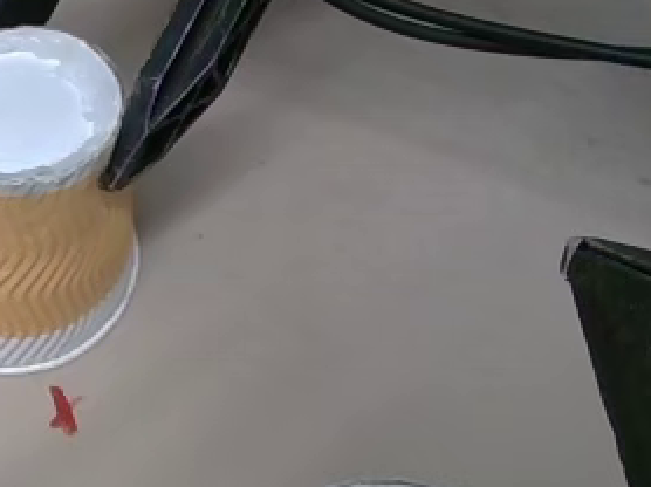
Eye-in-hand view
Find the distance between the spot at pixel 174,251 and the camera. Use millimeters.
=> It's roughly 286 mm from the lens.
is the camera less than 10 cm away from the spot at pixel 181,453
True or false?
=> False
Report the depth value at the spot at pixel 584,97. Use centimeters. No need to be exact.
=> It's roughly 37 cm from the lens.
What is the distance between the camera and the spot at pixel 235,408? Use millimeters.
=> Close to 262 mm.
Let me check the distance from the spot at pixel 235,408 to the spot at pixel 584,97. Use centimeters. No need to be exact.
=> Around 19 cm, point to point.
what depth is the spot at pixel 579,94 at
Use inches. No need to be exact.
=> Roughly 14 in.
